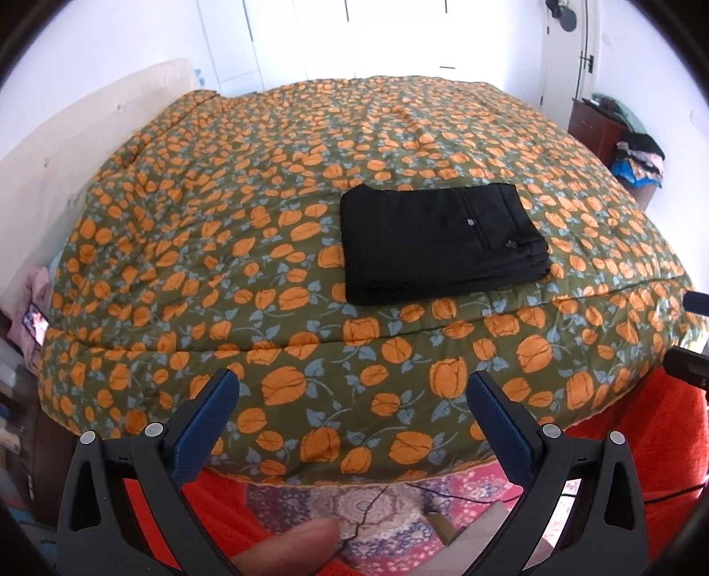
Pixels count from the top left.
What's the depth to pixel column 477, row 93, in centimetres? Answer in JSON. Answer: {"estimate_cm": 101.1}
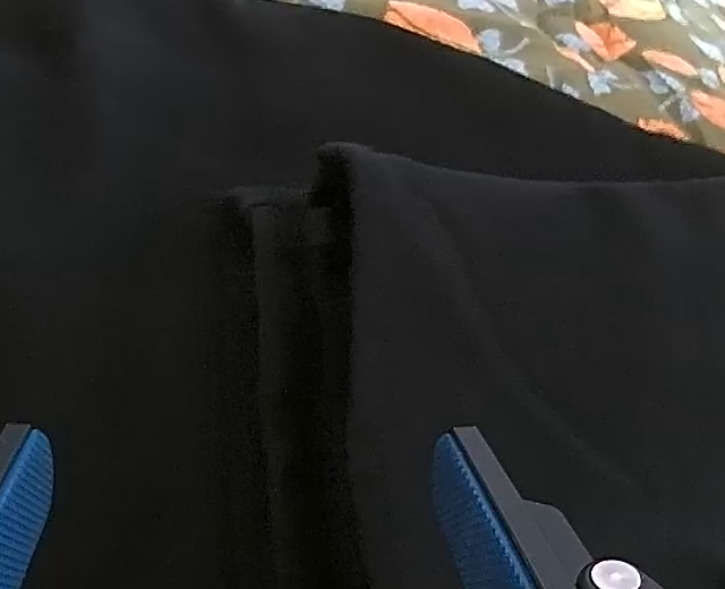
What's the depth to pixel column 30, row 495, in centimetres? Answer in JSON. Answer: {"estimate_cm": 9.9}
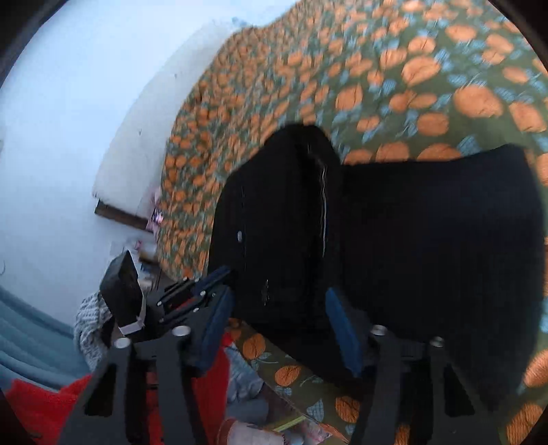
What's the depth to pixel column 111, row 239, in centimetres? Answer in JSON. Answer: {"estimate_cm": 113.2}
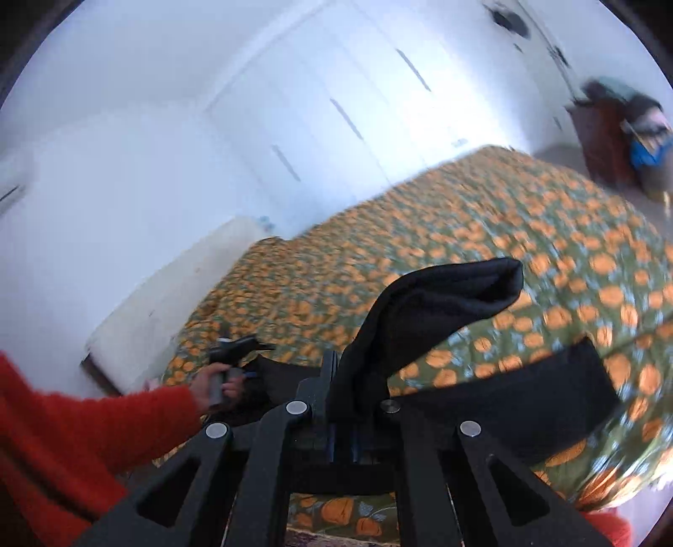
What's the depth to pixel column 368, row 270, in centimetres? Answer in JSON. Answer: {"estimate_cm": 72.0}
